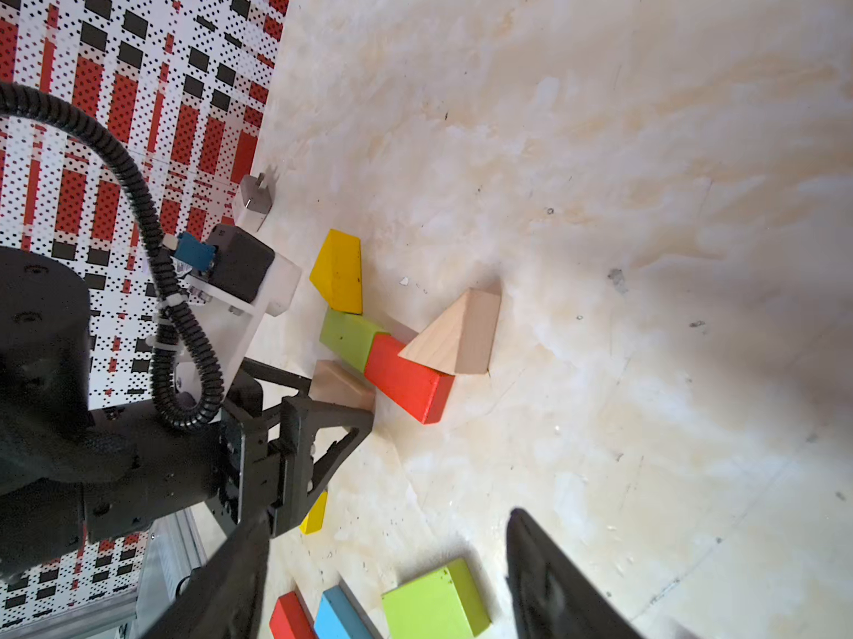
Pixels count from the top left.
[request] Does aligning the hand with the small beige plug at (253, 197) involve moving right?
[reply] Nope
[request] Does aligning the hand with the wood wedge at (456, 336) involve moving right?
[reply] Yep
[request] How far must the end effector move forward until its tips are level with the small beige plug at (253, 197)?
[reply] Roughly 13.8 inches
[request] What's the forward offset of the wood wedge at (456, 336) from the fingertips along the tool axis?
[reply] Roughly 3.8 inches
